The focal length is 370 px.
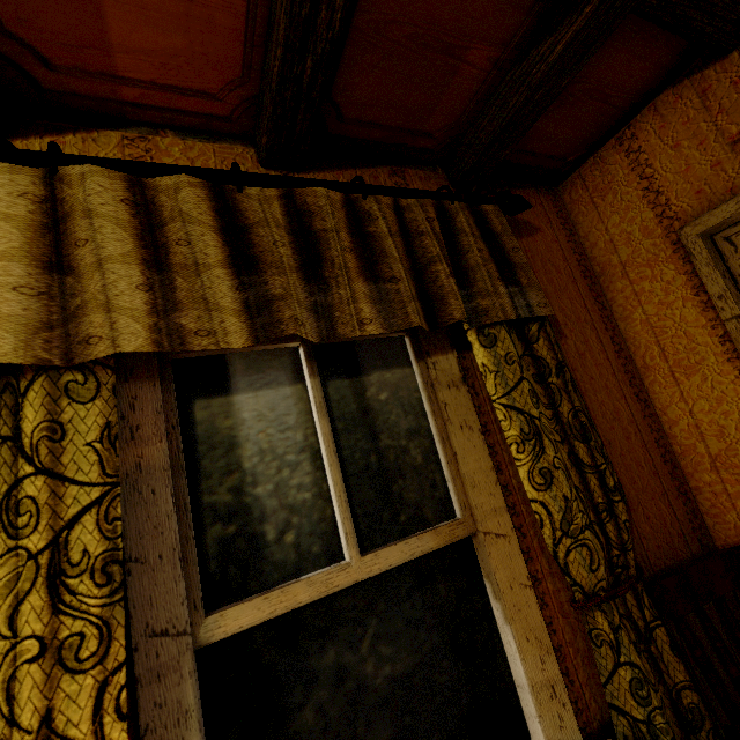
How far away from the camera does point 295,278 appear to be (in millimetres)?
999

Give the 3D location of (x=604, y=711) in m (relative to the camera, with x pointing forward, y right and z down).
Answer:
(1.16, 0.74, 1.07)

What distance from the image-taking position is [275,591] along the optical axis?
3.10ft

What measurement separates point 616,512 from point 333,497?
94 centimetres

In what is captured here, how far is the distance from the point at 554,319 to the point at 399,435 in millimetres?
957

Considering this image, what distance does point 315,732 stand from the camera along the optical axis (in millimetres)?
916

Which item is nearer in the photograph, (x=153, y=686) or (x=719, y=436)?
(x=153, y=686)

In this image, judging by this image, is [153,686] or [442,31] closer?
[153,686]

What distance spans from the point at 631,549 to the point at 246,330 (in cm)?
138

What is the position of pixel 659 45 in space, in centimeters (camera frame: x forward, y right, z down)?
(140, 109, -122)

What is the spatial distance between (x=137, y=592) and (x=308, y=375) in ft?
2.19

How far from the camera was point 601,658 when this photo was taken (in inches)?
41.8

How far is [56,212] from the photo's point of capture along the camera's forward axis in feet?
2.69

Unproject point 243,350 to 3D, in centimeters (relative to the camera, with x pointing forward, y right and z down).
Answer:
(114, -39, -6)

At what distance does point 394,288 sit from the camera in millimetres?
1090

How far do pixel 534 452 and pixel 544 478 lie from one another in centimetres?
8

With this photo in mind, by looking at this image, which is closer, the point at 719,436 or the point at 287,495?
the point at 287,495

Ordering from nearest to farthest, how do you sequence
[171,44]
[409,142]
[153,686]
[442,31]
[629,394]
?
1. [153,686]
2. [171,44]
3. [442,31]
4. [409,142]
5. [629,394]

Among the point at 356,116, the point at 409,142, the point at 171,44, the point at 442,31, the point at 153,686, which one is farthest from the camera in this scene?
the point at 409,142

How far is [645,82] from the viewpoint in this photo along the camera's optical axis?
5.09ft

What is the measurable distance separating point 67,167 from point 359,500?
113cm

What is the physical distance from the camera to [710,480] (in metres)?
1.60

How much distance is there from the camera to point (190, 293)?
862 mm
